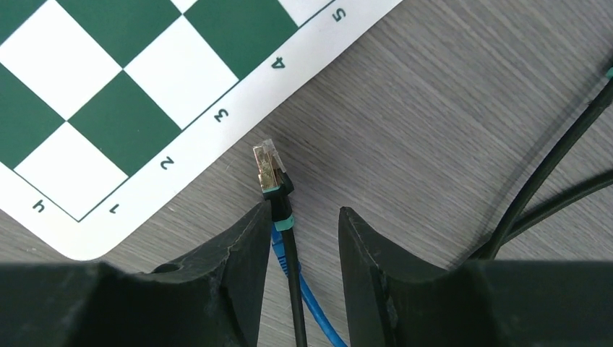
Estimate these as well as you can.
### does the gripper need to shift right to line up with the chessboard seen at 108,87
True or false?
False

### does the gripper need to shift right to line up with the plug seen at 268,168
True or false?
False

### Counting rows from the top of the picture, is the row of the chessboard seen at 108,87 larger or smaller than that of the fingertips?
Smaller

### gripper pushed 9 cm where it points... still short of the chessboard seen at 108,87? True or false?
False

